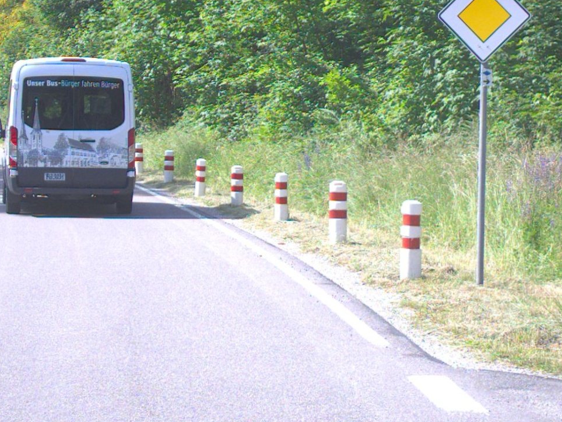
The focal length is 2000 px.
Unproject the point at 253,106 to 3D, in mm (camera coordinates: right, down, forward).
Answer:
(-707, -2650, 51055)

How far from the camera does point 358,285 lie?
18225 mm

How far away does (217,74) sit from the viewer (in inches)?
2006

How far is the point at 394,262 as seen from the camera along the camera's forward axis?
1978 cm

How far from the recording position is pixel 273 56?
43496 mm

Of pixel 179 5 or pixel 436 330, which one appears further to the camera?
pixel 179 5

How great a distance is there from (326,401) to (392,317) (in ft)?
14.5

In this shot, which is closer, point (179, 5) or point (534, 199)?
point (534, 199)

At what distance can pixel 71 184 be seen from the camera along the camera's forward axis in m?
30.1

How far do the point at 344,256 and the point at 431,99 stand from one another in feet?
45.1

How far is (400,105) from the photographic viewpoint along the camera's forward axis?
3852 cm

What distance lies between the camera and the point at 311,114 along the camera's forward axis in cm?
4422

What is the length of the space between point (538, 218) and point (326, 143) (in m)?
20.2

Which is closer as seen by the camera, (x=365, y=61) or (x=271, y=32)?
(x=365, y=61)

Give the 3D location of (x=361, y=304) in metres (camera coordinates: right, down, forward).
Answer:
(0.66, 0.75, 16.29)

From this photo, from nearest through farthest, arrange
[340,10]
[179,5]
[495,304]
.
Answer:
[495,304] → [340,10] → [179,5]

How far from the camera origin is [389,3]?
1527 inches

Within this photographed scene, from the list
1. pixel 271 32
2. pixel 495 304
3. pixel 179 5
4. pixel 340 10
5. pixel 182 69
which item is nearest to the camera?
pixel 495 304

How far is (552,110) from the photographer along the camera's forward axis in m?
30.0

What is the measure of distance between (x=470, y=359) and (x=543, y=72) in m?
21.0

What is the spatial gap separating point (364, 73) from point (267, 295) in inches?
856

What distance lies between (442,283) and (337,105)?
78.6ft

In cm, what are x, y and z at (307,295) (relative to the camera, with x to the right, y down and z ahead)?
(23, 72, 1723)
